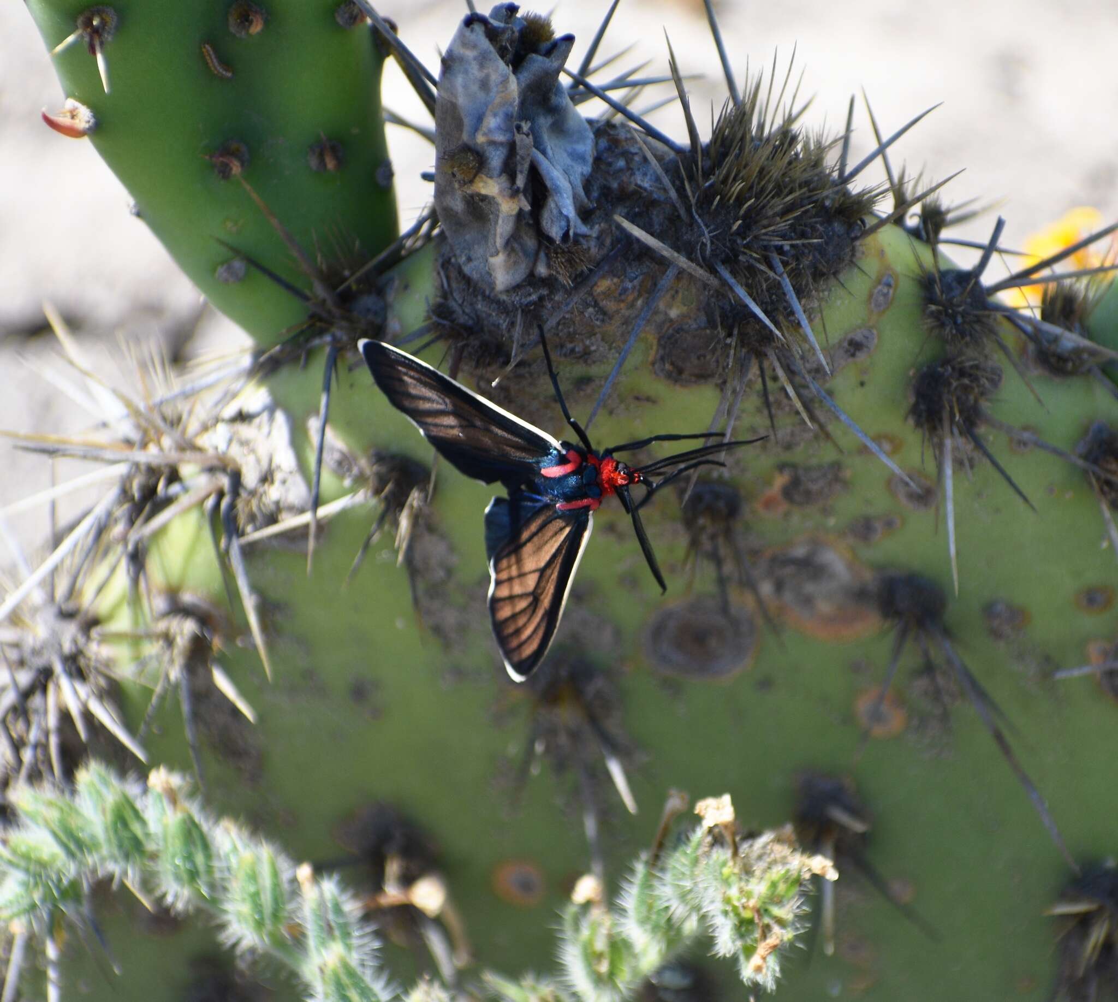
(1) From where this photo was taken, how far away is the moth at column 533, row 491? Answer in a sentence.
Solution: The depth is 5.3 inches.
